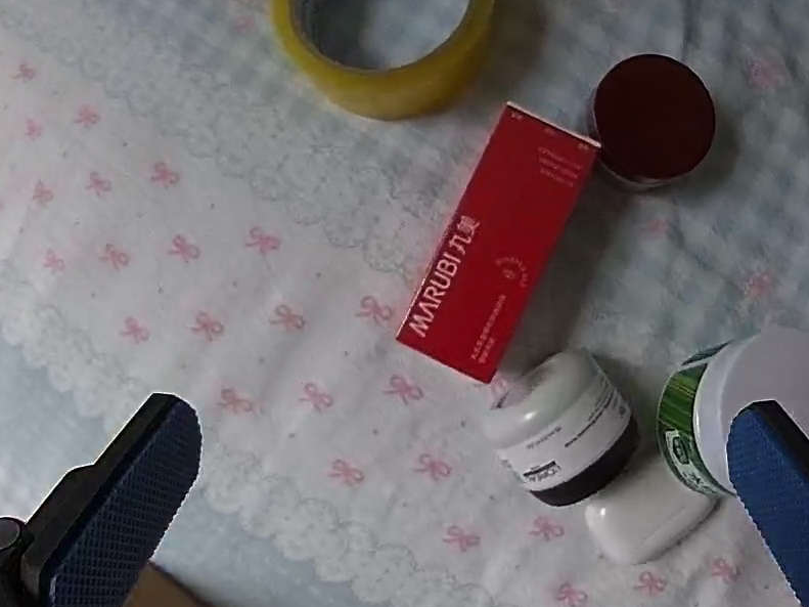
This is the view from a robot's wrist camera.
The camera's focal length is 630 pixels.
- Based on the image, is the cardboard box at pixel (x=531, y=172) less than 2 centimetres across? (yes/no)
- No
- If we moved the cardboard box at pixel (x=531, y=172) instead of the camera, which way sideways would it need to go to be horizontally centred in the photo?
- Left
